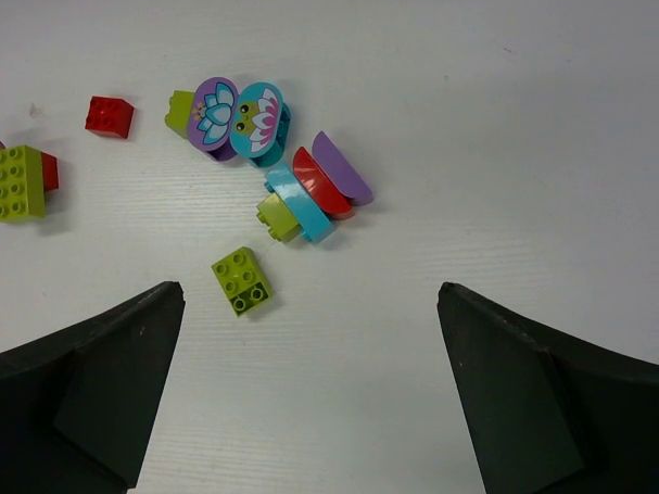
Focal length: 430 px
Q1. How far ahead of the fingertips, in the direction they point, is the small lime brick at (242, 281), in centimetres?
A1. 10.9

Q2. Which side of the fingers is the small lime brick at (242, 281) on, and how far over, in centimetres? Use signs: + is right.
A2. -5.2

